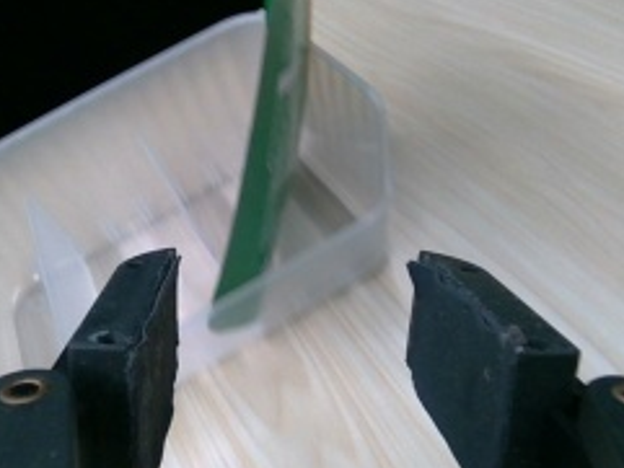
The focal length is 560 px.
Which is more close to camera, the point at x=151, y=14 or the point at x=545, y=394? point at x=545, y=394
Depth check: is the point at x=195, y=365 in front of the point at x=506, y=179 from the camera's point of view? (Y/N) Y.
For this image, determine the depth of the point at x=187, y=337. (in millimeters) 248
Determine whether the point at x=462, y=42 is positioned farther from the camera than the point at x=348, y=451. (Y/N) Y.
The point at x=462, y=42 and the point at x=545, y=394: distance? (in millimeters) 383
Estimate the real-world distance between the point at x=506, y=179 and the point at x=151, y=14. (in millimeters) 752
